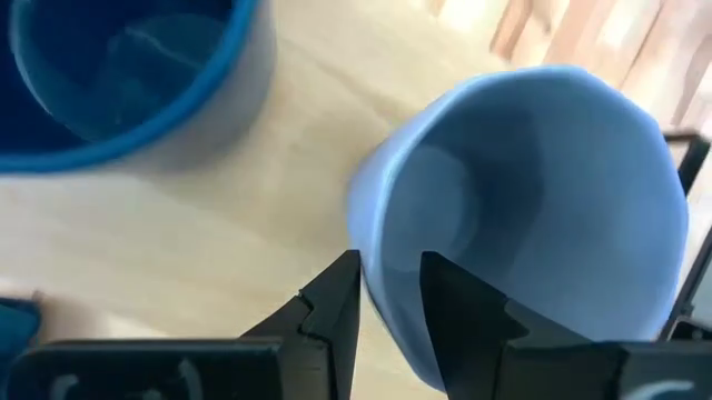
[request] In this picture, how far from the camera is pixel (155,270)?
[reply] 16.5 centimeters
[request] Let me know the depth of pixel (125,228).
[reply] 16.1 centimeters
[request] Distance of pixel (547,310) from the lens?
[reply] 13.6 centimeters
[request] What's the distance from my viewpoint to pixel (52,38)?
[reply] 14.4 centimeters
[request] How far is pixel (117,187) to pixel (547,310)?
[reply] 18.8 centimeters
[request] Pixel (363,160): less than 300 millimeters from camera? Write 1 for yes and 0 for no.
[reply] 1
